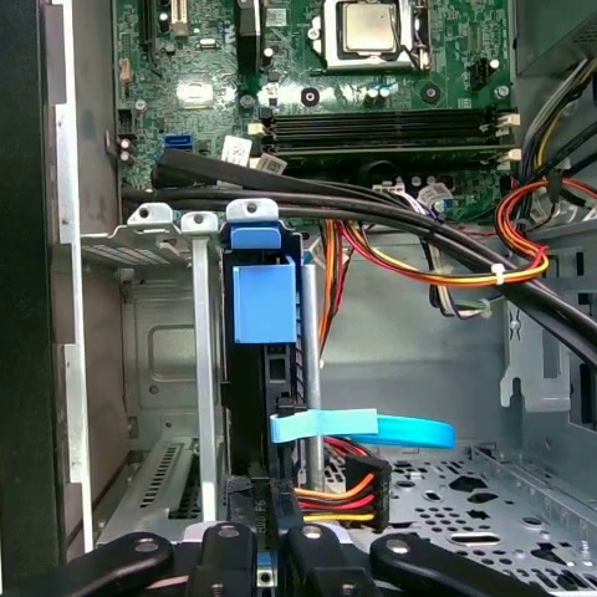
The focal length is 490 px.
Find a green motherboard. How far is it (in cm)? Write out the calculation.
Position in the image: (183, 86)
Edges: (117, 94), (510, 87)
Size in the image = √((510 − 117)² + (94 − 87)²) = 393 px
True size ≈ 24.4 cm
Distance from the camera = focal length × true size ÷ size in the image = 490 × 24.4 ÷ 393 = 30.4 cm
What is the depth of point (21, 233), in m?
0.15
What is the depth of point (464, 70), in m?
0.30
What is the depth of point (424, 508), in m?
0.24
